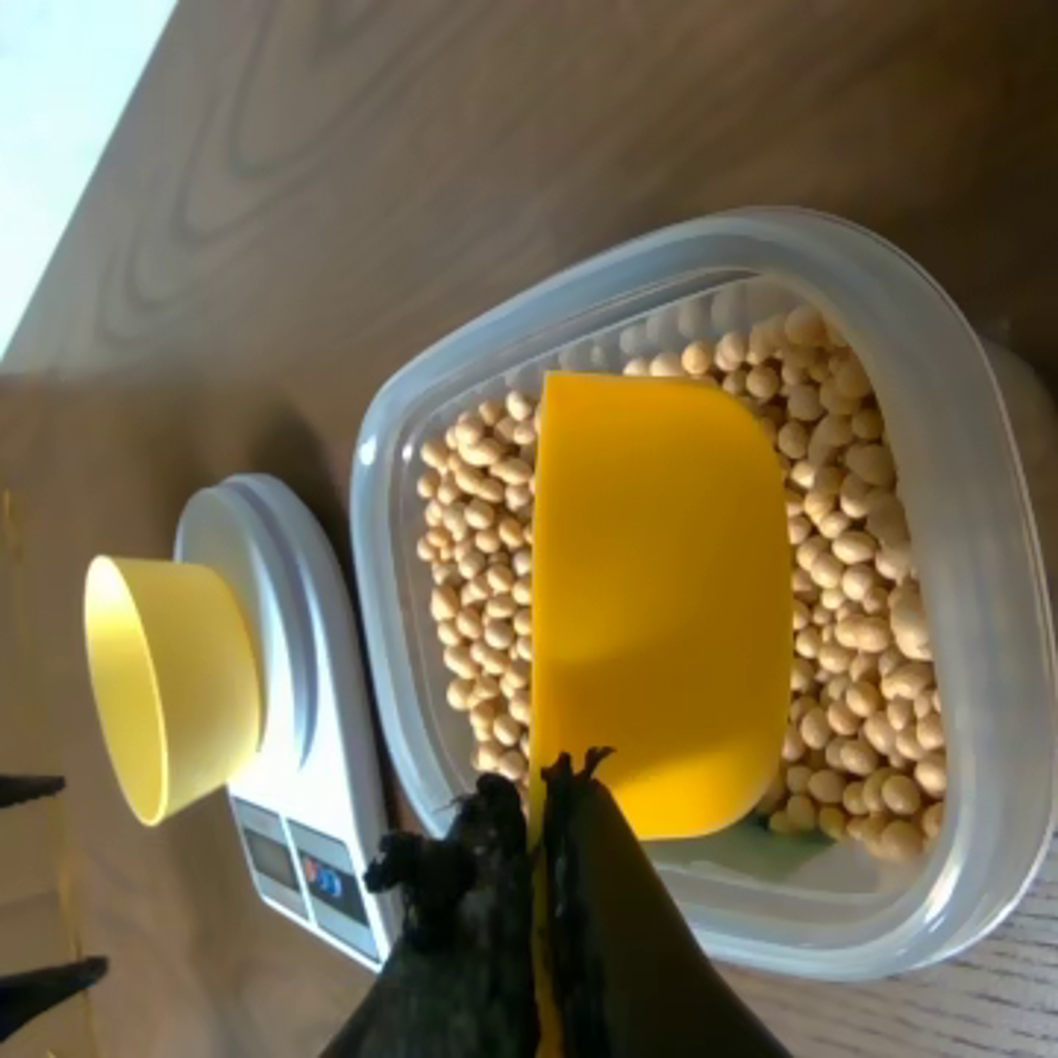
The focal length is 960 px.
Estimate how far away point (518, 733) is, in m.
0.217
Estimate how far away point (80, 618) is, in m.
0.875
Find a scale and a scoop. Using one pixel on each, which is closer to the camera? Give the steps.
Scale: at (304, 792), depth ≈ 42.3 cm
Scoop: at (665, 548), depth ≈ 11.7 cm
Depths: 11.7 < 42.3
Closer: scoop
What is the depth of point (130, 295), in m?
0.632
